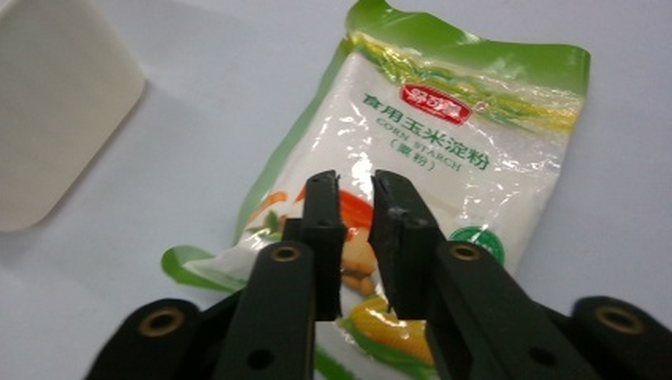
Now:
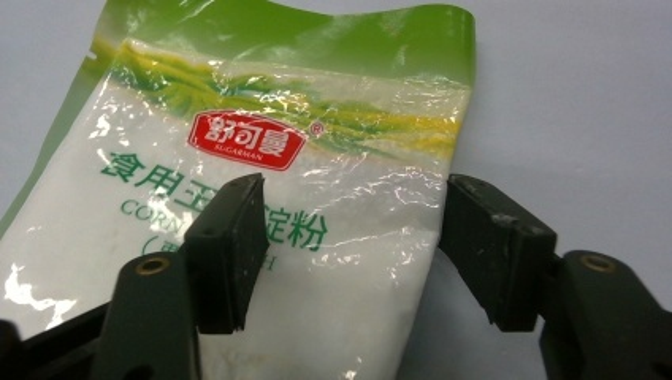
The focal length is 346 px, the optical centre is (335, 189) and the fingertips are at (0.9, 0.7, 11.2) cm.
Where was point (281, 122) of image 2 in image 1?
[457, 98]
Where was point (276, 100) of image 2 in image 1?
[455, 85]
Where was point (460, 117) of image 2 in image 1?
[576, 115]
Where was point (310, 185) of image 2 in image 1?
[477, 136]
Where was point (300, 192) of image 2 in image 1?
[471, 138]
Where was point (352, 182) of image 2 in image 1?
[504, 141]
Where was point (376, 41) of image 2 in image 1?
[524, 61]
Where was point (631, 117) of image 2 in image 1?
out of view
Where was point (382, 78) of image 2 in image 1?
[527, 83]
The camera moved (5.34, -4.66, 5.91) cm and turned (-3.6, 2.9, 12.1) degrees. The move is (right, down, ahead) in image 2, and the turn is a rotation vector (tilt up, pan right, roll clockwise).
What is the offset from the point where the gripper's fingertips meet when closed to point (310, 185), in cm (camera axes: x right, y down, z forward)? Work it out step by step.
Match in image 1: (477, 136)
Lens distortion: small
With the camera's turn undone = (477, 136) rotated by (3.6, -2.9, -12.1) degrees = (443, 88)
Disparity in x = 443 - 310 = 133 px
Pixels from centre = 443 - 335 = 108 px
Depth = (focal length · move right - pixels from centre · move ahead) / disparity = (346 · 5.34 - 108 · 5.91) / 133 = (1847.64 - 638.28) / 133 = 1209.36 / 133 = 9.1 cm
Right of the camera = (x - centre x) · depth / focal length = (310 - 335) · 9.1 / 346 = -0.7 cm
Down from the camera = (y - centre y) · depth / focal length = (185 - 189) · 9.1 / 346 = -0.1 cm
From the fingertips = (right, down, depth) - fingertips = (-0.7, -0.1, 9.1) - (0.9, 0.7, 11.2) = (-1.6, -0.8, -2.1) cm
Between the fingers? maybe
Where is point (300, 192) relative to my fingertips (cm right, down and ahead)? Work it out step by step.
Match in image 1: (471, 138)
Lens distortion: small
With the camera's turn undone = (471, 138) rotated by (3.6, -2.9, -12.1) degrees = (437, 91)
Disparity in x = 437 - 300 = 137 px
Pixels from centre = 437 - 335 = 102 px
Depth = (focal length · move right - pixels from centre · move ahead) / disparity = (346 · 5.34 - 102 · 5.91) / 137 = (1847.64 - 602.82) / 137 = 1244.82 / 137 = 9.1 cm
Right of the camera = (x - centre x) · depth / focal length = (300 - 335) · 9.1 / 346 = -0.9 cm
Down from the camera = (y - centre y) · depth / focal length = (192 - 189) · 9.1 / 346 = 0.1 cm
From the fingertips = (right, down, depth) - fingertips = (-0.9, 0.1, 9.1) - (0.9, 0.7, 11.2) = (-1.8, -0.6, -2.1) cm
Between the fingers? maybe
